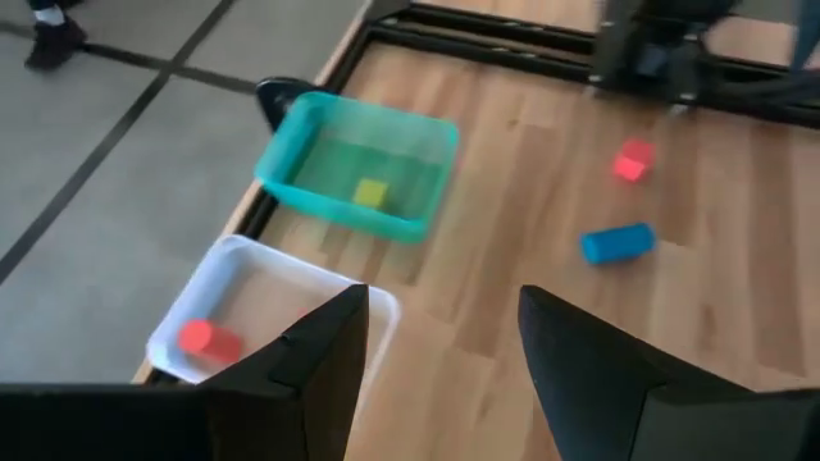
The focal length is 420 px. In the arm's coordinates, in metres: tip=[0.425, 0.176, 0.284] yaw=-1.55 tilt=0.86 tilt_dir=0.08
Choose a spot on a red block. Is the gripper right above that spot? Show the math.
Red block: at (209, 339)
Spot straight below the gripper: (450, 418)
Offset right in the picture: about -0.199 m
Offset up in the picture: about 0.056 m
Picture right, in the arm's axes = (cos(yaw), sin(yaw)) = (cos(-1.55), sin(-1.55)) = (0.021, -1.000)
Picture up, in the arm's axes = (-sin(yaw), cos(yaw)) = (1.000, 0.021)
Move = offset right * picture right + offset up * picture up = -0.199 * (0.021, -1.000) + 0.056 * (1.000, 0.021) = (0.052, 0.200) m
Goal = tip + move = (0.425, 0.176) + (0.052, 0.200) = (0.477, 0.376) m
Distance to move = sqrt(0.052^2 + 0.200^2) = 0.207 m
Lined up (within 0.02 m)? 0.207 >= 0.02, so no
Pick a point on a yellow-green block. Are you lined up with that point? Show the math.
Yellow-green block: at (372, 192)
Spot straight below the gripper: (450, 418)
Offset right in the picture: about -0.072 m
Offset up in the picture: about 0.215 m
Picture right, in the arm's axes = (cos(yaw), sin(yaw)) = (cos(-1.55), sin(-1.55)) = (0.021, -1.000)
Picture up, in the arm's axes = (-sin(yaw), cos(yaw)) = (1.000, 0.021)
Move = offset right * picture right + offset up * picture up = -0.072 * (0.021, -1.000) + 0.215 * (1.000, 0.021) = (0.213, 0.077) m
Goal = tip + move = (0.425, 0.176) + (0.213, 0.077) = (0.638, 0.253) m
Distance to move = sqrt(0.213^2 + 0.077^2) = 0.226 m
Lined up (within 0.02 m)? 0.226 >= 0.02, so no
